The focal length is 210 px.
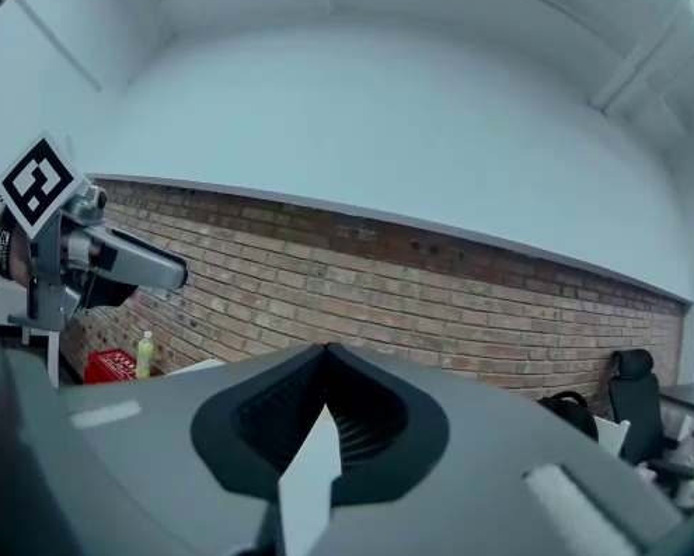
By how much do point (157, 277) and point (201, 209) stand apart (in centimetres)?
91.7

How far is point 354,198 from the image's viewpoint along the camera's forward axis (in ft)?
2.230

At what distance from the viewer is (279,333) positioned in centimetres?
77.3

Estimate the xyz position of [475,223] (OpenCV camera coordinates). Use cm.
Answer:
(45.3, -17.5, 66.8)

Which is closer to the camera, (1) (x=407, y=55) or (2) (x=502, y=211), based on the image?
(2) (x=502, y=211)

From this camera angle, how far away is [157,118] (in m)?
0.745

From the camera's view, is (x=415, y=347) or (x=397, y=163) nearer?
(x=397, y=163)

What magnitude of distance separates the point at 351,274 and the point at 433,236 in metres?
0.362

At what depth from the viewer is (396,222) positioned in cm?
75.3

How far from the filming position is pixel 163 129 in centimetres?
73.3

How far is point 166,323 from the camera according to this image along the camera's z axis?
77.2cm

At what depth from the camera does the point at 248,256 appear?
80.5 centimetres

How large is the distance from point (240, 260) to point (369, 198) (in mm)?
566

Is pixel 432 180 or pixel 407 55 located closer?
pixel 432 180

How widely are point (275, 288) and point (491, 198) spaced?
2.902 feet

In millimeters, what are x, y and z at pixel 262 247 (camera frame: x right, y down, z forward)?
(-340, -117, 809)

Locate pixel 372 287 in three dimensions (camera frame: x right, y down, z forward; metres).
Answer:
(0.094, 0.034, 0.790)

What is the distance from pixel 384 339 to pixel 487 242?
1.726 feet

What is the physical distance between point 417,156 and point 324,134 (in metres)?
0.370

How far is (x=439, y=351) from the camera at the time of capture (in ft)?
2.499

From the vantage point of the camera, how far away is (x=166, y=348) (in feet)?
2.495
